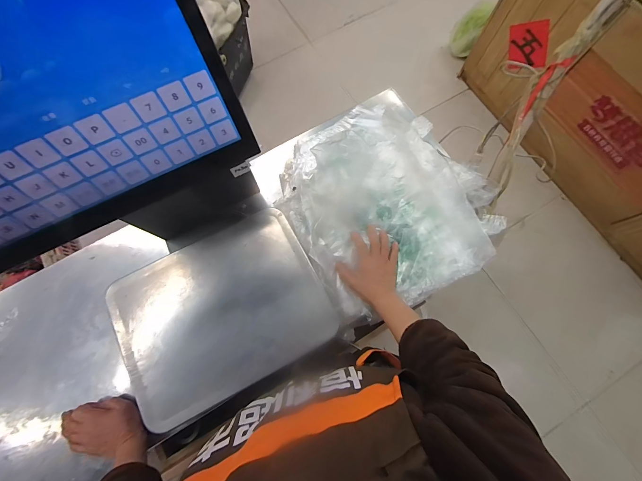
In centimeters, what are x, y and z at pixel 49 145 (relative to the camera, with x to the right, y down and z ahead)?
(-23.5, -8.2, 24.6)

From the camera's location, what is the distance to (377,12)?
1.969 meters

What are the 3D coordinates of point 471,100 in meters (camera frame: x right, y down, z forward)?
(0.899, -0.842, 1.715)

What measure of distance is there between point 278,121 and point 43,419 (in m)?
2.144

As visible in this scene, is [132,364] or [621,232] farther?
[621,232]

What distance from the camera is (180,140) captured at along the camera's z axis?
286 millimetres

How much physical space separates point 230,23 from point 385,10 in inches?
44.21

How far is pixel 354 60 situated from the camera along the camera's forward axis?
2.070 metres

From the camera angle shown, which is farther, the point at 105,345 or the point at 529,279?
the point at 529,279

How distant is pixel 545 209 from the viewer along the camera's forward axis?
164.0 cm

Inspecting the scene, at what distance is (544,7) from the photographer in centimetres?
126.4

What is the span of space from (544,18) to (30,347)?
7.122 feet

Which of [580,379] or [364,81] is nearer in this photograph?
[580,379]

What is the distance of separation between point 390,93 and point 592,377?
1681mm

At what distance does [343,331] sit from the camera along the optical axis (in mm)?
599

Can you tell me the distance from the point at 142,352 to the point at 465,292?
1.676 metres

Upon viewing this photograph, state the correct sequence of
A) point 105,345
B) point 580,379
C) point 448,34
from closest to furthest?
1. point 105,345
2. point 580,379
3. point 448,34

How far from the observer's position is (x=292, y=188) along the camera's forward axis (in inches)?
27.39

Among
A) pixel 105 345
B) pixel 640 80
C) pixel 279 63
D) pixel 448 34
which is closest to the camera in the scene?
pixel 105 345

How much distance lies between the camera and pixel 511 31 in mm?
1431

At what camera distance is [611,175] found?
1.380m

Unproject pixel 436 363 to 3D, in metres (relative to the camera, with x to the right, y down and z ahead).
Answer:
(0.160, 0.172, 0.399)

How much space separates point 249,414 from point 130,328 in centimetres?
33.3
